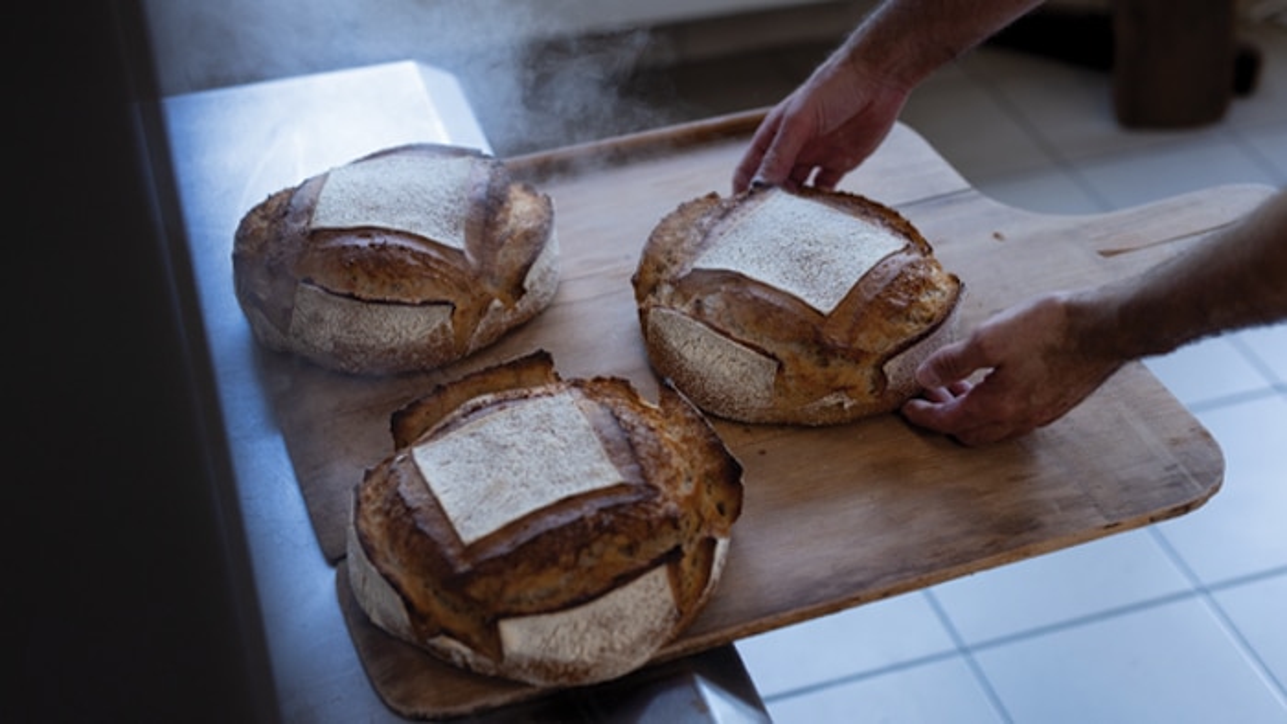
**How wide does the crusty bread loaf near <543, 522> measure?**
That'd be about 27.0 cm.

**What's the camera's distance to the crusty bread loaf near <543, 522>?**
It's about 133.5 cm away.

